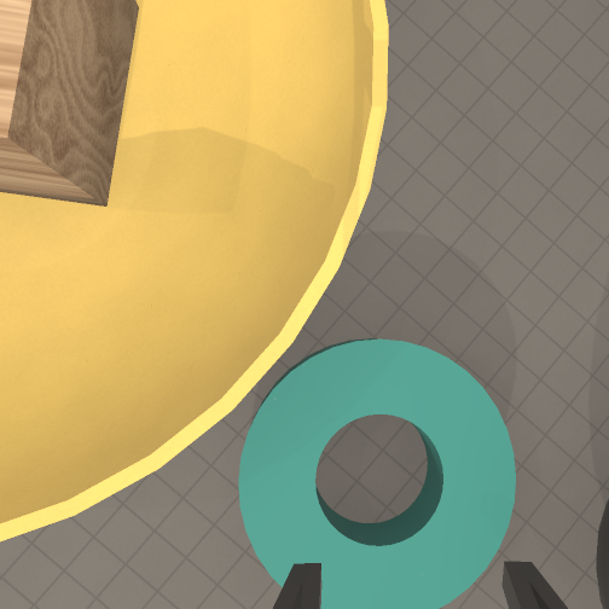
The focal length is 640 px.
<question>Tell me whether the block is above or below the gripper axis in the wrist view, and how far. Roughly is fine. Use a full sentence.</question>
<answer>In the wrist camera image, the vertical offset of the block from the gripper's pointing line is 0.07 meters up.</answer>
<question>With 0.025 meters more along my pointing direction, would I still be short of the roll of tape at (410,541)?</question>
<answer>Yes</answer>
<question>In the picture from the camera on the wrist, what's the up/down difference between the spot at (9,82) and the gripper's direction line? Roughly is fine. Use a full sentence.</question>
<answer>For the arm to point straight at the spot at (9,82), its up/down shift in the gripper's own frame is 0.07 meters up.</answer>
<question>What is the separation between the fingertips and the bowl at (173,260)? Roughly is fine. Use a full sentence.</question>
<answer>The gap between the jaw tips and the bowl is about 0.10 meters.</answer>
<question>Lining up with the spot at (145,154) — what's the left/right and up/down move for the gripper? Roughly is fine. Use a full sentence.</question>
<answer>The planar move that aligns the end effector with the spot at (145,154) is 0.06 meters to the left and 0.05 meters up.</answer>
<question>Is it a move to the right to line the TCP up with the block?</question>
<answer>No</answer>
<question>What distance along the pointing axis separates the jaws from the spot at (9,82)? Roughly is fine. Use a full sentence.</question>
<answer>Depth-wise, along the approach, the spot at (9,82) lies in front of the fingers by 0.04 meters.</answer>
